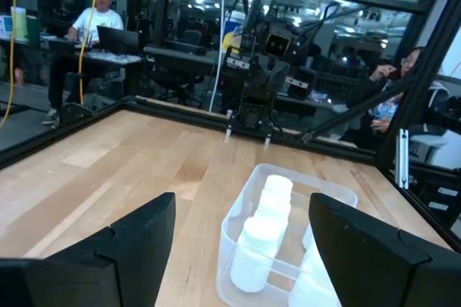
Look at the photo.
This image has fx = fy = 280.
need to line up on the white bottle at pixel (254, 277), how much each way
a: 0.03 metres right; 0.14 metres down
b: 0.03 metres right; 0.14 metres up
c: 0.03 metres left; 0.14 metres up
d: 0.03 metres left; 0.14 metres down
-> a
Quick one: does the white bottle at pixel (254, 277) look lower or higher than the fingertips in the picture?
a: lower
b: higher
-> a
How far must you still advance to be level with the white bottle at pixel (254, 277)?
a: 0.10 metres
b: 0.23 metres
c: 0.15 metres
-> a
